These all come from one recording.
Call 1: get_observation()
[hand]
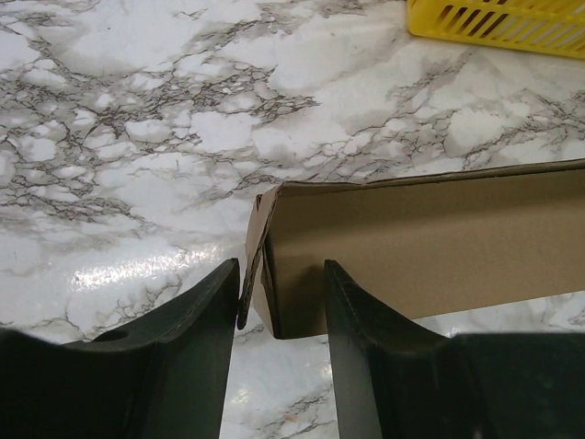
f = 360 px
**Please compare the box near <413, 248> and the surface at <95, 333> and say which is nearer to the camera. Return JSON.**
{"answer": "box near <413, 248>"}

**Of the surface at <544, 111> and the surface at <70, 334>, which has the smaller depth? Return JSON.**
{"answer": "surface at <70, 334>"}

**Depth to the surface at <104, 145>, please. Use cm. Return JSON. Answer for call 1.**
{"answer_cm": 32.6}

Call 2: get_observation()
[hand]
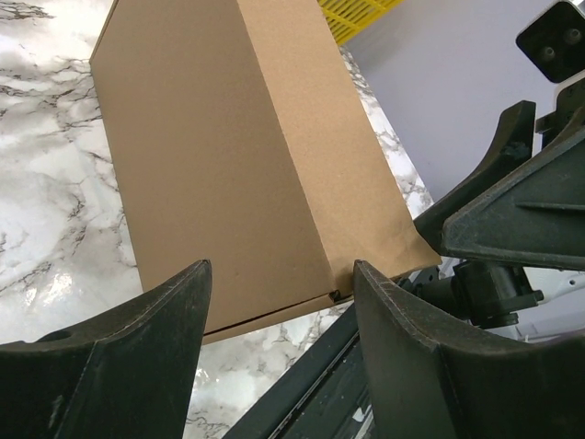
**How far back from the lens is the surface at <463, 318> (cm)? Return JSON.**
{"answer_cm": 46.8}

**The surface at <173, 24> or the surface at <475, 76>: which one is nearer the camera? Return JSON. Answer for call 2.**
{"answer": "surface at <173, 24>"}

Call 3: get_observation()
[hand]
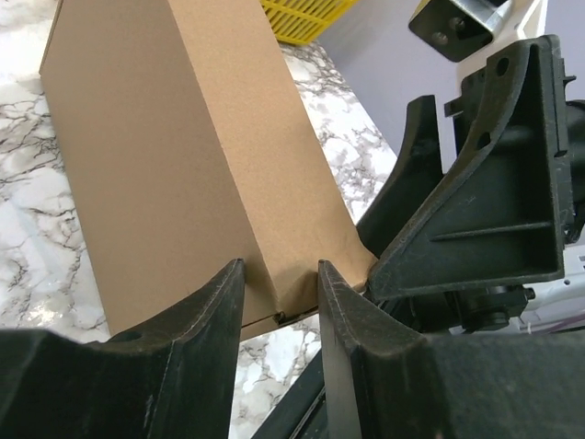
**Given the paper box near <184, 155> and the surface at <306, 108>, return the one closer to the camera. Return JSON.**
{"answer": "paper box near <184, 155>"}

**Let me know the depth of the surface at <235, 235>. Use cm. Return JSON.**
{"answer_cm": 14.7}

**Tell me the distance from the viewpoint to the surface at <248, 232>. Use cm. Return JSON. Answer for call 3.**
{"answer_cm": 14.1}

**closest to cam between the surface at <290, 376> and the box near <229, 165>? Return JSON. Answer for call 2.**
{"answer": "box near <229, 165>"}

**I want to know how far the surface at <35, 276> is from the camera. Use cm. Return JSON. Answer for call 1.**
{"answer_cm": 29.9}

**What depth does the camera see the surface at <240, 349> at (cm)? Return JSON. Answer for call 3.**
{"answer_cm": 32.4}

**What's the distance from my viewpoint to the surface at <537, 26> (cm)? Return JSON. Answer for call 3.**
{"answer_cm": 17.0}

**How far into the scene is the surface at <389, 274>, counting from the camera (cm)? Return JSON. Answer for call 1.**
{"answer_cm": 15.9}

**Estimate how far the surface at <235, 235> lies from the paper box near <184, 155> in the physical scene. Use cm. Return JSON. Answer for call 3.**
{"answer_cm": 4.8}

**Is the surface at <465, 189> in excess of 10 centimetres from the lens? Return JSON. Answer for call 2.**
{"answer": true}

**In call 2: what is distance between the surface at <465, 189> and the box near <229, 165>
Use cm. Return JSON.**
{"answer_cm": 13.3}

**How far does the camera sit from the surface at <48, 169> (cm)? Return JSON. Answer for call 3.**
{"answer_cm": 28.4}

